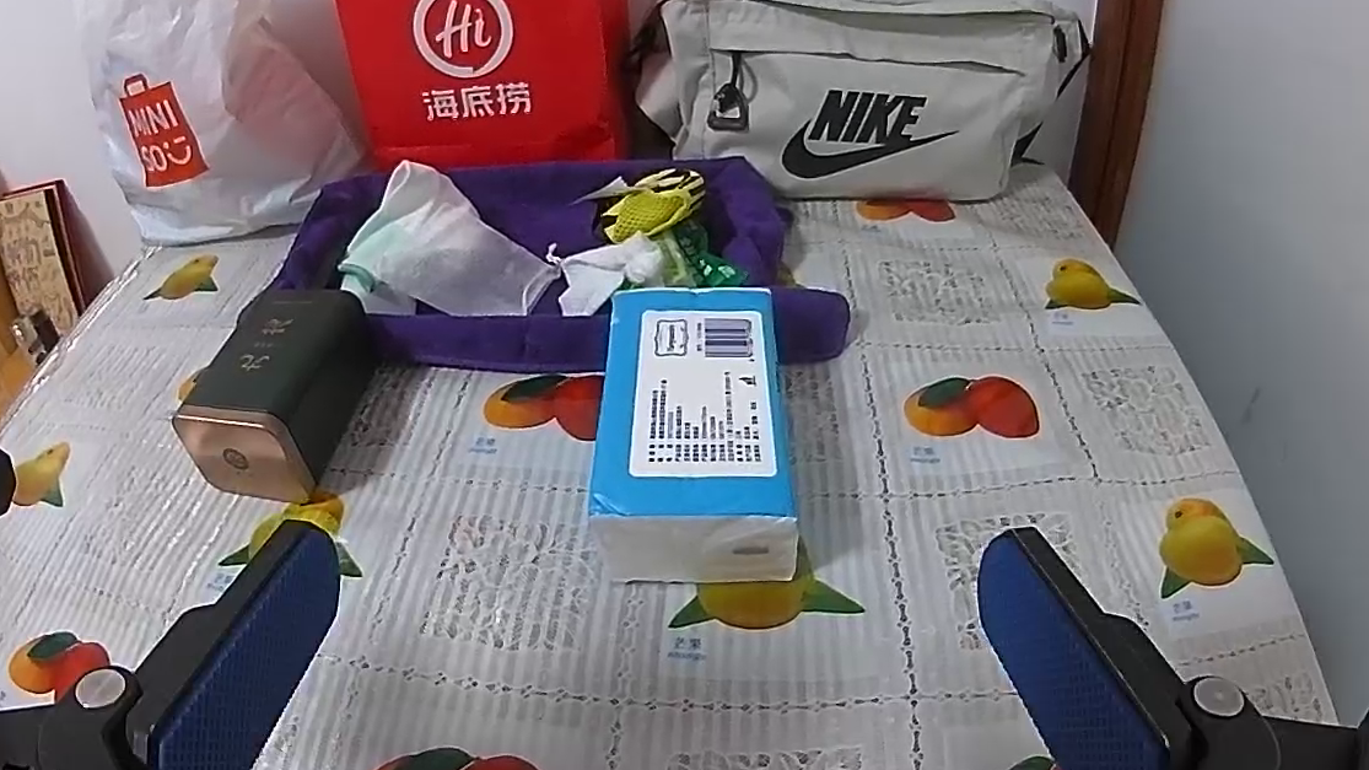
Input: To swap the places of the blue tissue pack and the white tissue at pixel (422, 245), which way in the image must the blue tissue pack move, left or right?
a: right
b: left
Output: b
Input: To widen the gap between the white tissue and the blue tissue pack, which way in the picture should the white tissue be slid, left or right?
a: right
b: left
Output: b
Input: Which of the blue tissue pack or the grey Nike bag at pixel (845, 84) would throw a shadow covering less area if both stood equally far from a single light?
a: the grey Nike bag
b: the blue tissue pack
Output: b
Input: Is this statement true or false: the grey Nike bag at pixel (845, 84) is larger than the blue tissue pack in real life?
a: false
b: true
Output: b
Input: Would the white tissue need a longer hook than the blue tissue pack to pull it in to the camera?
a: no
b: yes
Output: b
